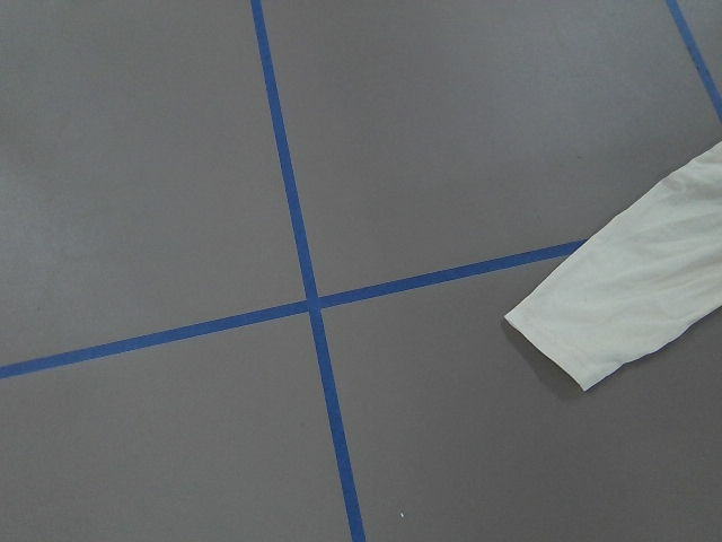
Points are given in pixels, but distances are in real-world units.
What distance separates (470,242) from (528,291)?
6.4 centimetres

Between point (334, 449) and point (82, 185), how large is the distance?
1.063ft

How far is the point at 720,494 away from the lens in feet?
1.29

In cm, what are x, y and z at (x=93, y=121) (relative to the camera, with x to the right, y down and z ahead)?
(-25.2, -14.4, 49.2)

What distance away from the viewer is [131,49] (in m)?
0.51

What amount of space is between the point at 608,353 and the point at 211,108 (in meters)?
0.41

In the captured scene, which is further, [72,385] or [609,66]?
[609,66]

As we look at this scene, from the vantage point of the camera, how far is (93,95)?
1.640 feet

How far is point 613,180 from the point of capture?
465mm

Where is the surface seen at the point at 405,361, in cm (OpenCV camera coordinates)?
(3.6, 7.1, 42.7)

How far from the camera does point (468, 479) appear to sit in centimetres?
40.2

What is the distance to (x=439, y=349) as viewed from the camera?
429 millimetres

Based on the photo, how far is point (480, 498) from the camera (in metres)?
0.40

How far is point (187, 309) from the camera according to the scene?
44.2 cm

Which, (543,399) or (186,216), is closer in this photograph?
(543,399)

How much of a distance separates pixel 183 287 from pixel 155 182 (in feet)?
0.34

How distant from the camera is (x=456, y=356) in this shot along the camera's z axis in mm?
427

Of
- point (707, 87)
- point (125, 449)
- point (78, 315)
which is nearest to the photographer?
point (125, 449)

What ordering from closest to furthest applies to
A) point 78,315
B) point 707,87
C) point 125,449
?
point 125,449
point 78,315
point 707,87

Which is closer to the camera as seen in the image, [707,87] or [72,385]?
[72,385]

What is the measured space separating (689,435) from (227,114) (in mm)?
477

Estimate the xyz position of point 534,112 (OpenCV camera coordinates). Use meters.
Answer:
(0.159, -0.149, 0.485)

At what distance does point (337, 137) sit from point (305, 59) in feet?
0.30
